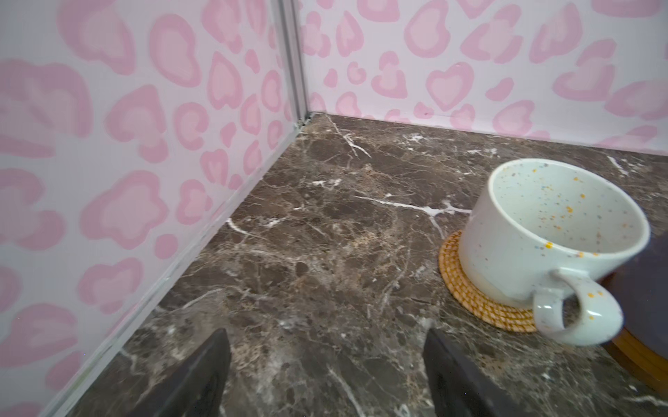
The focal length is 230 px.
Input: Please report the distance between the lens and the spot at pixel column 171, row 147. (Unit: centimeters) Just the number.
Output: 30.5
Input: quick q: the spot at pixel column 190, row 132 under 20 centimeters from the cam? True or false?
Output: False
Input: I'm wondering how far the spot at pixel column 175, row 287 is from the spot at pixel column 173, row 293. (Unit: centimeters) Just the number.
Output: 0.7
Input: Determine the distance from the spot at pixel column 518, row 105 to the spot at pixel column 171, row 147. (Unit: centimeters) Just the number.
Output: 53.4
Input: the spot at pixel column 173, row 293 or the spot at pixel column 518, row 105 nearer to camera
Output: spot at pixel column 173, row 293
